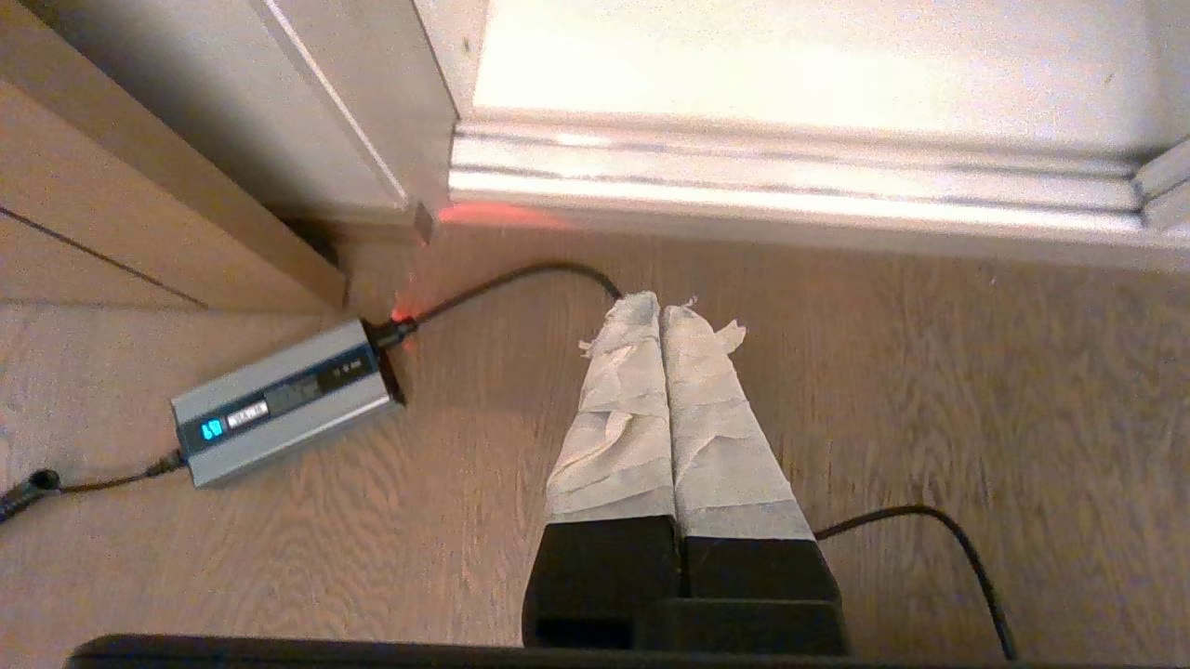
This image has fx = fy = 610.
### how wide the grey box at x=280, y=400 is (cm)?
About 10.2 cm.

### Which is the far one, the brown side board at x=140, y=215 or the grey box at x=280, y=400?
That's the grey box.

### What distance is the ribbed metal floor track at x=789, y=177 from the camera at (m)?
That's 0.667 m.

